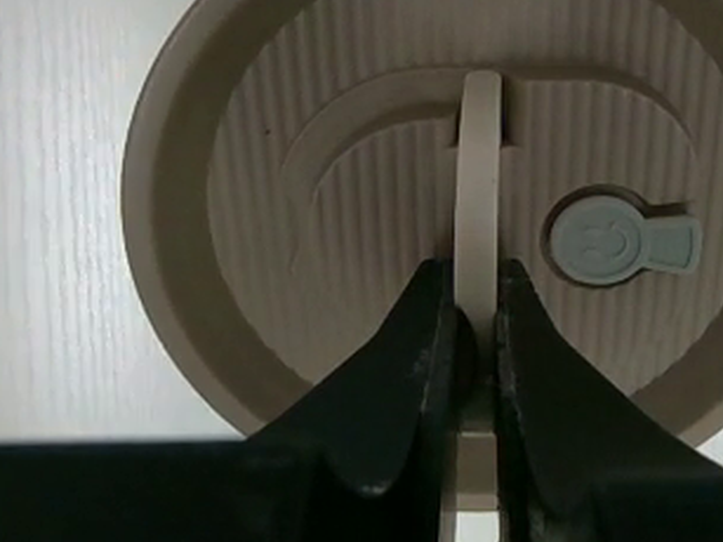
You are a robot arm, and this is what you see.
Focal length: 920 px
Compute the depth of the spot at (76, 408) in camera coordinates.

The camera depth at the spot at (76, 408) is 0.322 m.

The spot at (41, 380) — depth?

Seen from the camera, the spot at (41, 380) lies at a depth of 0.319 m.

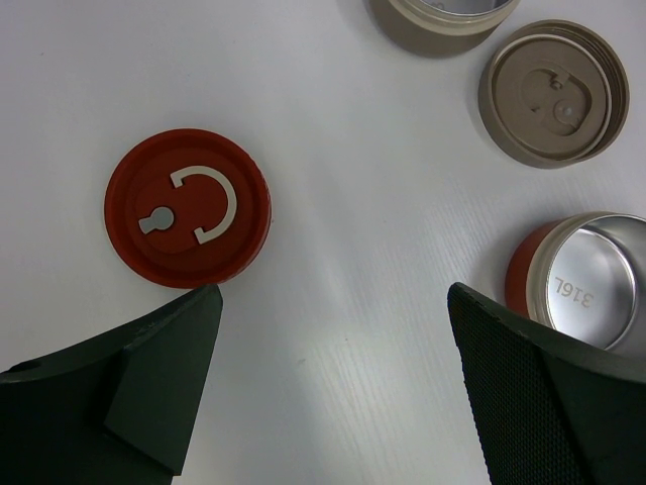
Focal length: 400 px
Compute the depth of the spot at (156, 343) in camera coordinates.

The camera depth at the spot at (156, 343) is 0.098 m.

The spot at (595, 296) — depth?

Seen from the camera, the spot at (595, 296) lies at a depth of 0.306 m.

